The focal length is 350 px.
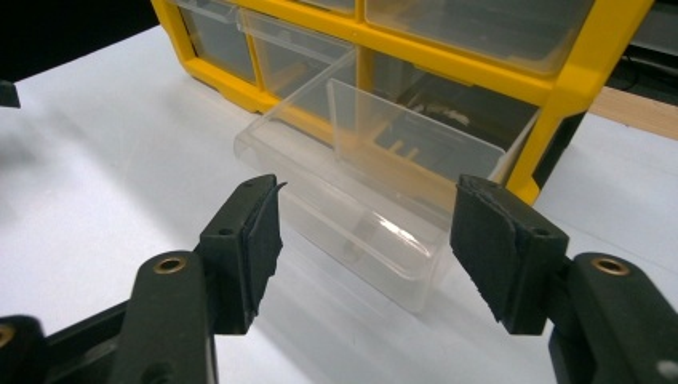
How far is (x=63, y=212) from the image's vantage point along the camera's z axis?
11.11 inches

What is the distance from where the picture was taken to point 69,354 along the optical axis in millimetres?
61

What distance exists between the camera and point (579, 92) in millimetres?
152

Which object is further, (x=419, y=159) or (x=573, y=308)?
(x=419, y=159)

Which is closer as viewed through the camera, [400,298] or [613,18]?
[613,18]

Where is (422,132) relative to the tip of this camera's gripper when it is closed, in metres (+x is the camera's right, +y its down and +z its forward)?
(0.038, -0.040, 0.080)

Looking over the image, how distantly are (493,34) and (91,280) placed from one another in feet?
0.963

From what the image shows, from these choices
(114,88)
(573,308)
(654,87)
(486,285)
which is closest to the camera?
(573,308)

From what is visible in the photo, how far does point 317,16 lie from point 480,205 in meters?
0.193

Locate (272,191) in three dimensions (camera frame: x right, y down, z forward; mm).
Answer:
(-18, 0, 97)

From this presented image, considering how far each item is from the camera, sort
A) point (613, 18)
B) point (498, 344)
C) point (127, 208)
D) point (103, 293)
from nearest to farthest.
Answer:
1. point (613, 18)
2. point (498, 344)
3. point (103, 293)
4. point (127, 208)

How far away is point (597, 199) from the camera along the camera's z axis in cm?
27.0

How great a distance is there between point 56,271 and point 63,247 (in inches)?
0.83

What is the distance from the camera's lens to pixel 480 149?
0.571 feet

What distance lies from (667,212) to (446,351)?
0.208 meters

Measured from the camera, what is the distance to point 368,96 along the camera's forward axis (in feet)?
0.667

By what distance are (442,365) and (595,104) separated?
0.340 m

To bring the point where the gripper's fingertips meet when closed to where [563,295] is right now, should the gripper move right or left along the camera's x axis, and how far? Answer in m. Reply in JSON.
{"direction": "right", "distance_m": 0.037}

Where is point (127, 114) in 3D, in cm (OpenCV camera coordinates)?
(-22.5, -8.2, 36.8)

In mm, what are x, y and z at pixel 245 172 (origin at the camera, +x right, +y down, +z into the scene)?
(-82, -17, 306)

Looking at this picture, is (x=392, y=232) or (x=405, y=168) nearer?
(x=392, y=232)

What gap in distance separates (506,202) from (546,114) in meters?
0.108

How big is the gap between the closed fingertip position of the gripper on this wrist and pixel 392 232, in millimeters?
28

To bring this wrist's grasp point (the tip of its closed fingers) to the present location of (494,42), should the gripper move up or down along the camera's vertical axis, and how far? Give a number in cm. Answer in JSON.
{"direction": "up", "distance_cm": 8.1}

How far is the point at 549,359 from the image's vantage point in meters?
0.197

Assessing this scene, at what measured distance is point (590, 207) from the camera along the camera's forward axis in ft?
0.872

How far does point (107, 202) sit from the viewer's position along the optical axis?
0.288m
